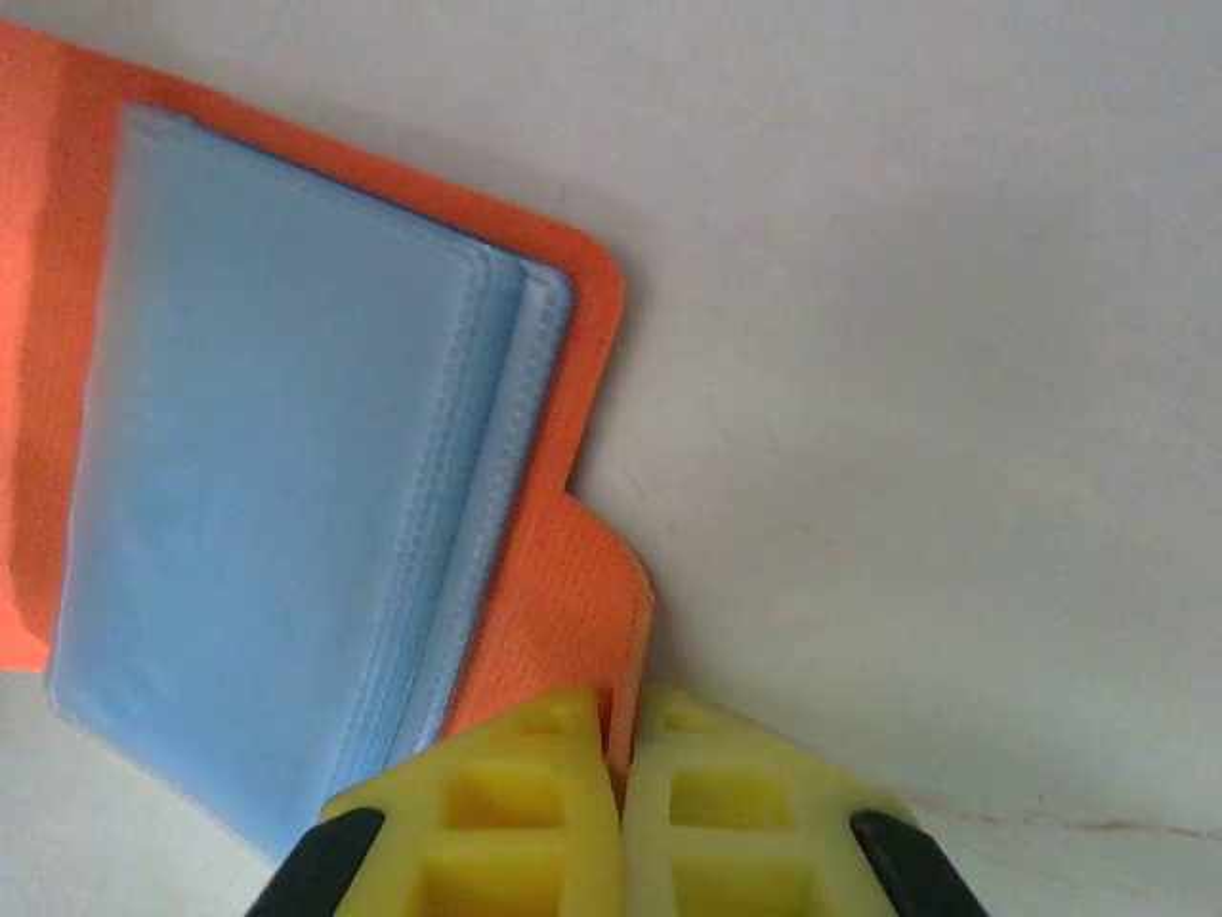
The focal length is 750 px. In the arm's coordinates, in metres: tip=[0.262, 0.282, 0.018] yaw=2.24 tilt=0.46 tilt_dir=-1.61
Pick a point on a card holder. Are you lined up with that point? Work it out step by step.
Card holder: at (319, 377)
Spot straight below the gripper: (631, 708)
Error right in the picture ≈ -0.036 m
Error up in the picture ≈ 0.043 m
Picture right, in the arm's axes = (cos(yaw), sin(yaw)) = (cos(2.24), sin(2.24)) = (-0.620, 0.784)
Picture up, in the arm's axes = (-sin(yaw), cos(yaw)) = (-0.784, -0.620)
Move = error right · picture right + error up · picture up = -0.036 · (-0.620, 0.784) + 0.043 · (-0.784, -0.620) = (-0.011, -0.055) m
New position = tip + move = (0.262, 0.282) + (-0.011, -0.055) = (0.251, 0.227) m
Distance to move = √((-0.011)² + (-0.055)²) = 0.056 m
Lined up (within 0.02 m)? 0.056 ≥ 0.02, so no
